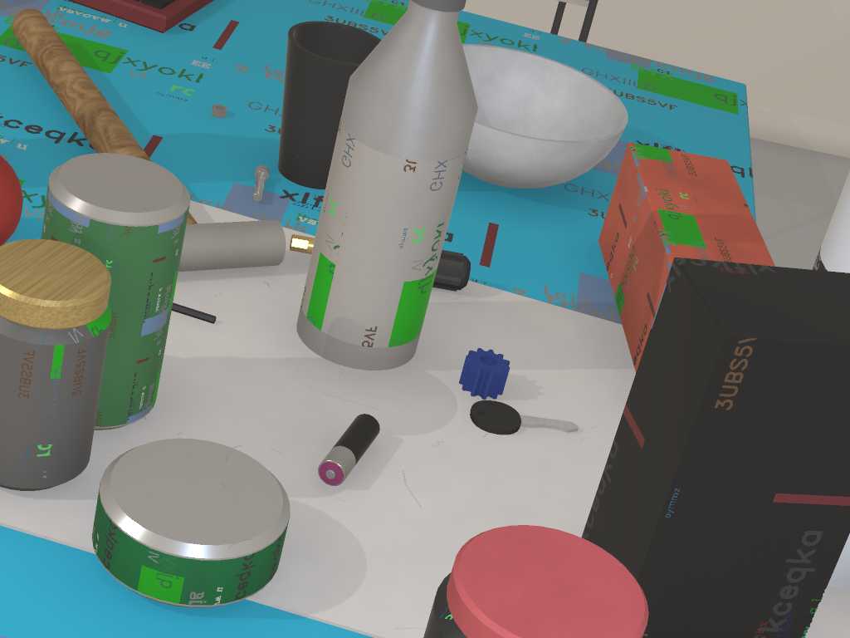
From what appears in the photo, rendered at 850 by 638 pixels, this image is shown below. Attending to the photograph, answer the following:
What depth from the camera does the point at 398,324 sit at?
0.961m

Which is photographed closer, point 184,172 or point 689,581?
point 689,581

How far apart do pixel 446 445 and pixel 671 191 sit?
9.94 inches

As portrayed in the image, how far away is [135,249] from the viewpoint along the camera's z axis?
816 mm

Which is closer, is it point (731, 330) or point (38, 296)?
point (731, 330)

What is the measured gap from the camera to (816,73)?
3.557 meters

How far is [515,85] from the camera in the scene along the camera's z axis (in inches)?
50.44

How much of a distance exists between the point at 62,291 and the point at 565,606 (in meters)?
0.263

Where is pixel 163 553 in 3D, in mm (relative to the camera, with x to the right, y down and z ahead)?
(-111, 99, 754)

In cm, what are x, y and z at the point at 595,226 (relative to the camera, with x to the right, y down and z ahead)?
(11.4, -6.2, 119.1)

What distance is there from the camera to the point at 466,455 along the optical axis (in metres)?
0.921

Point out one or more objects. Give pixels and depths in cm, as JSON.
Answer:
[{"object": "gear", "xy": [484, 374], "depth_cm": 96.6}, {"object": "key", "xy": [510, 419], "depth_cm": 95.4}]

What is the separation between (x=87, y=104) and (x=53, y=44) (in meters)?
0.084

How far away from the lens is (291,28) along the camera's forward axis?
1.123 meters

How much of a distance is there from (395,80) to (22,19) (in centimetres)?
42.1

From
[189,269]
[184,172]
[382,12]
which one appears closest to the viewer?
[189,269]

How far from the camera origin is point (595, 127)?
1251mm

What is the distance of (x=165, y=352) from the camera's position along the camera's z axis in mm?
941
